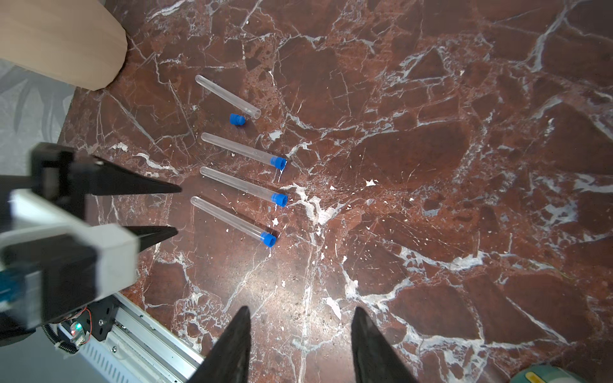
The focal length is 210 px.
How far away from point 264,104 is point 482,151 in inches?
11.77

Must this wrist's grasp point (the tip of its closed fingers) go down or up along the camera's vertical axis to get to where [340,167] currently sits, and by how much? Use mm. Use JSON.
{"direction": "up", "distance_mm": 84}

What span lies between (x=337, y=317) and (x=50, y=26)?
0.605 m

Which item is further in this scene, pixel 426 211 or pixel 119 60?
pixel 119 60

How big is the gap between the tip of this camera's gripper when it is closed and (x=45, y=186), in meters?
0.196

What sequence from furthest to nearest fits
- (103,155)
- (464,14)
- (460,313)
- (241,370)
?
(103,155)
(464,14)
(460,313)
(241,370)

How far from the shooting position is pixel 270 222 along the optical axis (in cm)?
32.1

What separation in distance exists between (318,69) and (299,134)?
98 mm

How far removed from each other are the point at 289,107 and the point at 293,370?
346 mm

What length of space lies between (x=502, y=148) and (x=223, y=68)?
0.423 metres

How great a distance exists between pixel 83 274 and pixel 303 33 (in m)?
0.377

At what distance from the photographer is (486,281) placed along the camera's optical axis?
23.6 centimetres

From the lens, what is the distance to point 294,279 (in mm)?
300

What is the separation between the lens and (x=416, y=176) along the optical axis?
0.269 m

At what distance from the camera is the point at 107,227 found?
0.132 m

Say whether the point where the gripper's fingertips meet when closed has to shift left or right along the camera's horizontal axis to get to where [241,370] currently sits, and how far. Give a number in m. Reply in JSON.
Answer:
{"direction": "left", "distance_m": 0.022}

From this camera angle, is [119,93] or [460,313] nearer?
[460,313]

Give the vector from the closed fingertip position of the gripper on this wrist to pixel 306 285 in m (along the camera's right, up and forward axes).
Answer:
(0.010, -0.067, 0.199)

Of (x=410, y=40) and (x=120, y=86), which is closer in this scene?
(x=410, y=40)

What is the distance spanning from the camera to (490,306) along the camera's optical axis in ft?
0.764

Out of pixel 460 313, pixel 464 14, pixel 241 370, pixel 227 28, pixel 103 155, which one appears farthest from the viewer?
pixel 103 155

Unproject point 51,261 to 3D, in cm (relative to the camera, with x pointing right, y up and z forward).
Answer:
(-11.8, -3.0, 10.3)

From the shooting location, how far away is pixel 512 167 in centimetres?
24.1

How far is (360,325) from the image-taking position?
8.5 cm

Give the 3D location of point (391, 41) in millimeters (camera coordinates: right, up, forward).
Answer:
(128, 196, 297)

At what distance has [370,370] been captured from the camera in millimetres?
71

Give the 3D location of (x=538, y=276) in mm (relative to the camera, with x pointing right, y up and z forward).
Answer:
(249, -81, 224)
